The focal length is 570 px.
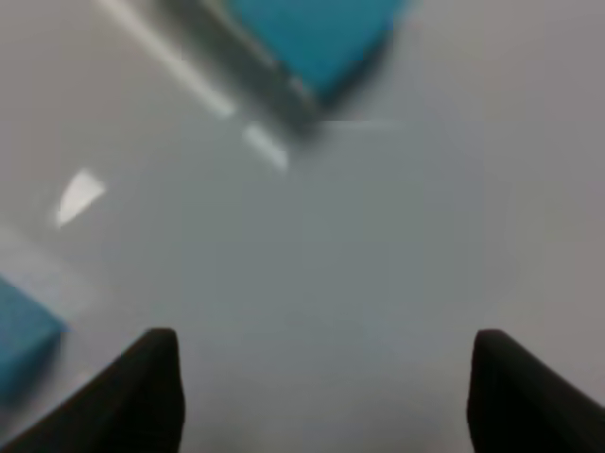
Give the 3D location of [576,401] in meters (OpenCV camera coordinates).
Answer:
(0.041, 0.027, 0.089)

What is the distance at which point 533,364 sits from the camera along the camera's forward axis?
100 millimetres

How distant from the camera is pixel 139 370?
98 mm

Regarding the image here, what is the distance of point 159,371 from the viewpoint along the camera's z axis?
10.2 centimetres

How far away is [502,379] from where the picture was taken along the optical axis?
0.101 meters

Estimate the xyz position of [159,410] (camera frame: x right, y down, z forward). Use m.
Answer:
(-0.026, 0.032, 0.102)

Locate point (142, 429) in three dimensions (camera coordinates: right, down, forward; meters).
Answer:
(-0.026, 0.033, 0.095)

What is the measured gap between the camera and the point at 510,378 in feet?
0.319

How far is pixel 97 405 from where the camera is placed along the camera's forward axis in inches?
3.47

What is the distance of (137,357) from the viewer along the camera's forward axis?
0.103 meters

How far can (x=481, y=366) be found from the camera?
0.363ft

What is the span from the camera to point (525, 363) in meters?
0.100
